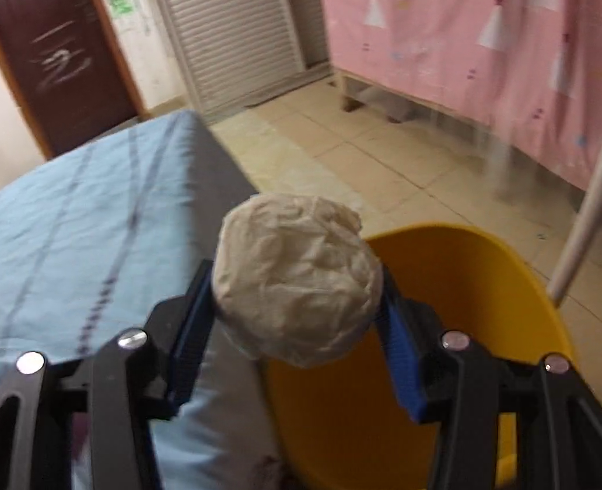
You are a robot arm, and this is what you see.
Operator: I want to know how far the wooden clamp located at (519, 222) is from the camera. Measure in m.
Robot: I can't tell, because I don't see any wooden clamp.
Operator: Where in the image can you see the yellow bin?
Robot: (462, 298)
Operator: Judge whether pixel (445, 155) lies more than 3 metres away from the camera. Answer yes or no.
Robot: No
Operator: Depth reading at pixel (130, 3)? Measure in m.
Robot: Somewhere near 1.81 metres.
